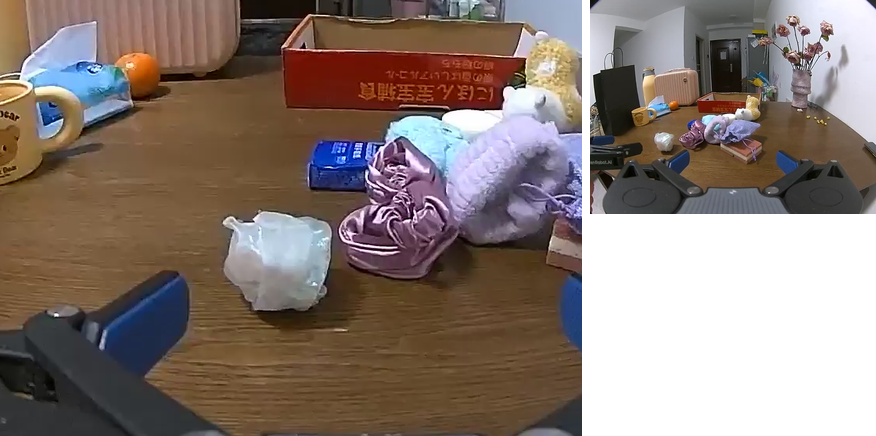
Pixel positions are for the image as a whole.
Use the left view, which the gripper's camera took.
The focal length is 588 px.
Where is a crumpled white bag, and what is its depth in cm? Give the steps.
Pixel: (277, 258)
Edge pixels: (225, 261), (330, 261)
Span in pixels = 330 - 225 = 105 px
True span ≈ 6.0 cm
Distance = focal length * true span / span in pixels = 588 * 6.0 / 105 = 33.6 cm
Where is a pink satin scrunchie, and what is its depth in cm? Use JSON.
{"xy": [400, 217], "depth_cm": 36.6}
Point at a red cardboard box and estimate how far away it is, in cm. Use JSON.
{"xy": [404, 76], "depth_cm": 66.1}
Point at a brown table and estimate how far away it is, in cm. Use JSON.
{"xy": [193, 174], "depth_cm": 50.9}
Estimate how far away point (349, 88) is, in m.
0.67
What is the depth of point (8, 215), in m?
0.42
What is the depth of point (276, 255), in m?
0.31
